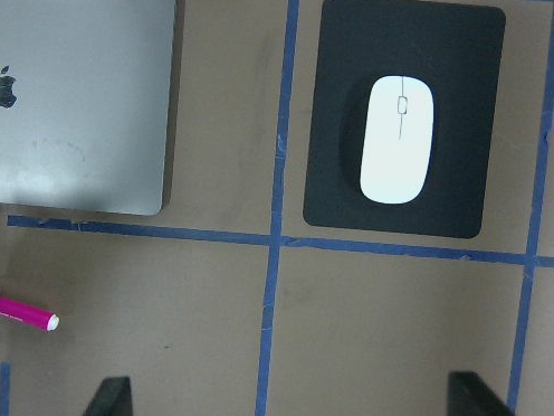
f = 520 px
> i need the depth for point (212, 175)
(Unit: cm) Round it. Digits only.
48
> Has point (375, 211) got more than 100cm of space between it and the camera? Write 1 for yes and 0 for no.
0
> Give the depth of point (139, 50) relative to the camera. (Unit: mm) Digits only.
454
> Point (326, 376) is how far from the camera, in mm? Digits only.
500
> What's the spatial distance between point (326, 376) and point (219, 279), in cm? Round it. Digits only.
14
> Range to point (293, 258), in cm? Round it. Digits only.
49
